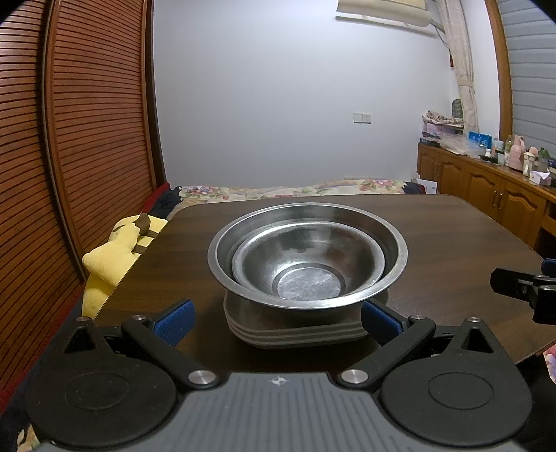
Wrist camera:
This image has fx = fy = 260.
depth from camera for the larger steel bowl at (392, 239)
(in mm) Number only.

225

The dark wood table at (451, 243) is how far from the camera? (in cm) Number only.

35.0

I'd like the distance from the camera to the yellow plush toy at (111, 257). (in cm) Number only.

47.6

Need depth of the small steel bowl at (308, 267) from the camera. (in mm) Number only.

273

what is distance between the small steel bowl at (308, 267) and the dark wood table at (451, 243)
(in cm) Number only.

25.9

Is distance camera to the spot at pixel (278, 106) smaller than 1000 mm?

nope

